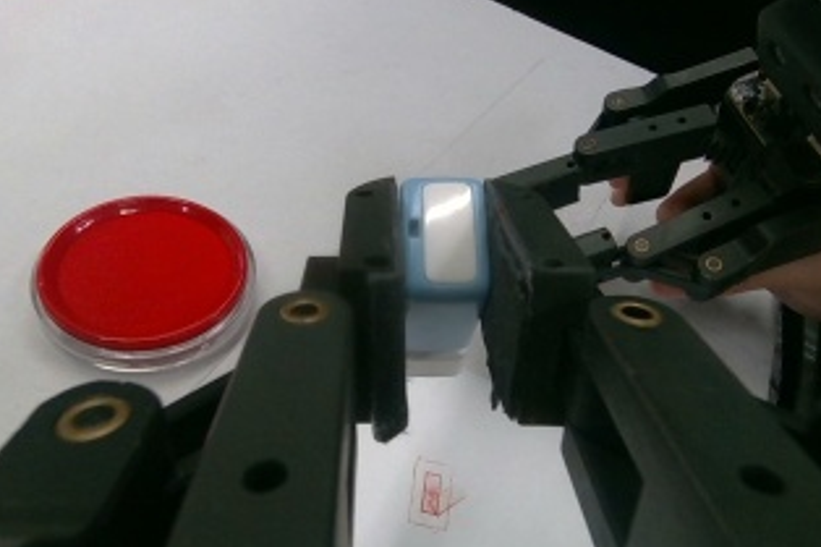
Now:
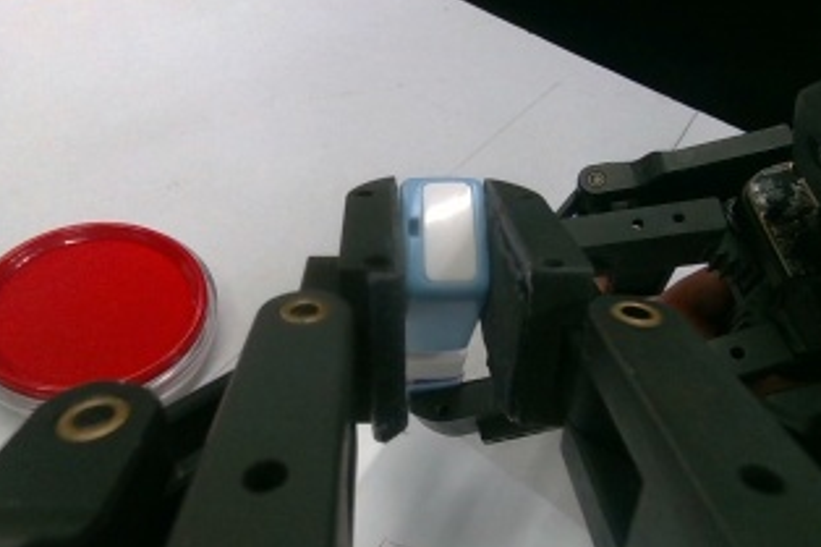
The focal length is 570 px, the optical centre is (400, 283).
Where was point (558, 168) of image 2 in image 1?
[548, 138]
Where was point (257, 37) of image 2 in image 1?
[260, 21]
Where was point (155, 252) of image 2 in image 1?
[198, 222]
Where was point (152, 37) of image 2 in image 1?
[161, 23]
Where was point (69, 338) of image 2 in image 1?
[131, 296]
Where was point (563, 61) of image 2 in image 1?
[547, 38]
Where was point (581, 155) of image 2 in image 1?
[569, 125]
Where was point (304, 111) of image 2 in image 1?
[312, 89]
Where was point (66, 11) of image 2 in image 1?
out of view
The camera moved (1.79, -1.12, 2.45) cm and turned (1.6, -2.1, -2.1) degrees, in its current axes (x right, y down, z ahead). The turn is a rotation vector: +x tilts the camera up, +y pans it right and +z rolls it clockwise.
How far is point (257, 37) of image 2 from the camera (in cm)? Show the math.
In image 1: (260, 21)
Lens distortion: small
With the camera's turn undone = (260, 21) rotated by (-1.6, 2.1, 2.1) degrees = (293, 38)
Shift in x = 293 - 257 = 36 px
Pixels from centre = 293 - 400 = -107 px
Depth = (focal length * move right - pixels from centre * move ahead) / shift = (570 * 1.79 - (-107) * 2.45) / 36 = (1020.3 - (-262.15)) / 36 = 1282.45 / 36 = 35.6 cm
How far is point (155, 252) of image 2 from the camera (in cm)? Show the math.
In image 1: (198, 222)
Lens distortion: small
With the camera's turn undone = (198, 222) rotated by (-1.6, 2.1, 2.1) degrees = (224, 232)
Shift in x = 224 - 155 = 69 px
Pixels from centre = 224 - 400 = -176 px
Depth = (focal length * move right - pixels from centre * move ahead) / shift = (570 * 1.79 - (-176) * 2.45) / 69 = (1020.3 - (-431.2)) / 69 = 1451.5 / 69 = 21.0 cm
